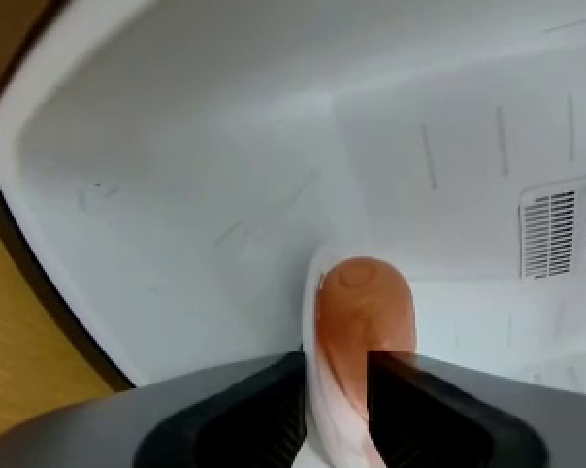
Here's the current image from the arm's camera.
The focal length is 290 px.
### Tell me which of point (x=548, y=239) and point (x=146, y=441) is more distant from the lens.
point (x=548, y=239)

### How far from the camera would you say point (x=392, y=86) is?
7.7 inches

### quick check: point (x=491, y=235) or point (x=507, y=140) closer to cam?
point (x=507, y=140)

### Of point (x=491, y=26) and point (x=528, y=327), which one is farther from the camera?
point (x=528, y=327)

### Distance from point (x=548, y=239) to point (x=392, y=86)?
8.1 inches

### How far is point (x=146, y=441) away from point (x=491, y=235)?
11.1 inches

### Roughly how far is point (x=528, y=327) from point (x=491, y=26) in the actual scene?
12.4 inches

